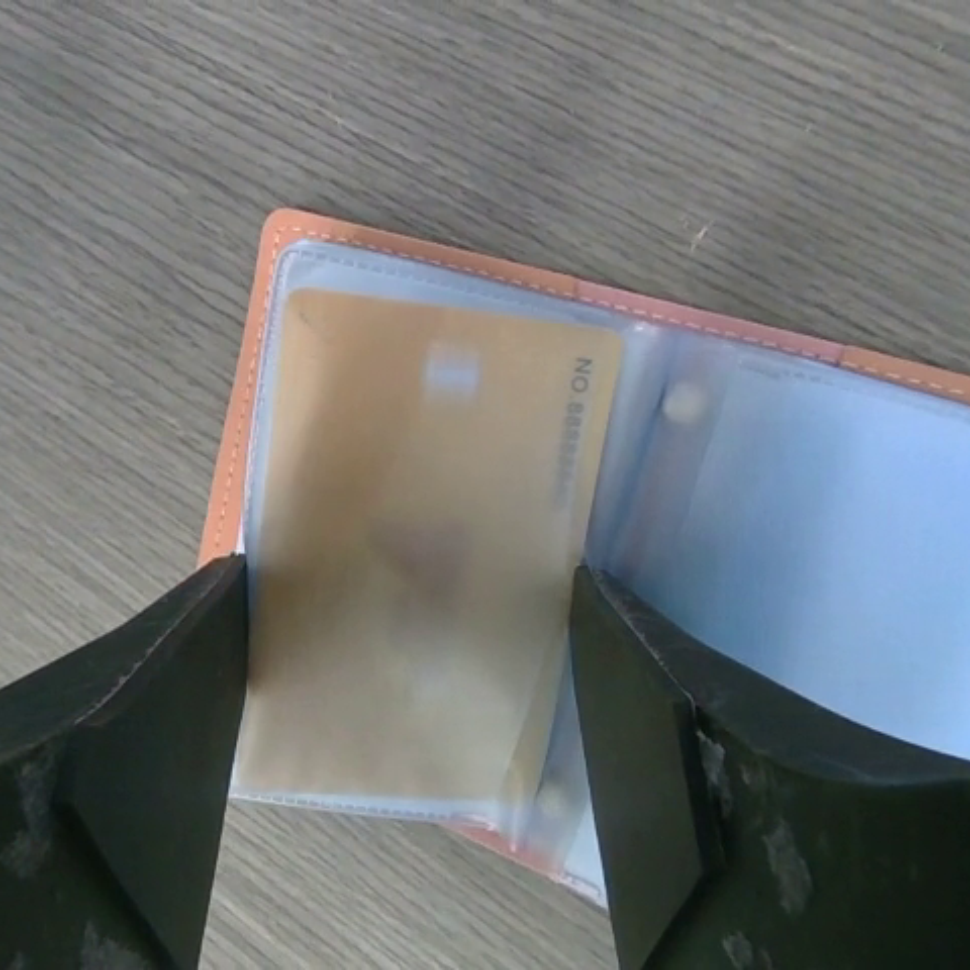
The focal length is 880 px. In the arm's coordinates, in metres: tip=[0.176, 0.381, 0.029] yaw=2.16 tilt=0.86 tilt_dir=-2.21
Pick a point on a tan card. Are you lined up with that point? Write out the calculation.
Tan card: at (431, 536)
Where the gripper would land if it went straight down: (405, 586)
Error right in the image ≈ 0.005 m
Error up in the image ≈ 0.009 m
Image right, in the arm's axes = (cos(yaw), sin(yaw)) = (cos(2.16), sin(2.16)) = (-0.556, 0.831)
Image up, in the arm's axes = (-sin(yaw), cos(yaw)) = (-0.831, -0.556)
Move = error right * image right + error up * image up = 0.005 * (-0.556, 0.831) + 0.009 * (-0.831, -0.556) = (-0.010, -0.001) m
New position = tip + move = (0.176, 0.381) + (-0.010, -0.001) = (0.166, 0.380) m
Length of the move = sqrt((-0.010)^2 + (-0.001)^2) = 0.010 m
Lined up (within 0.02 m)? 0.010 < 0.02, so yes
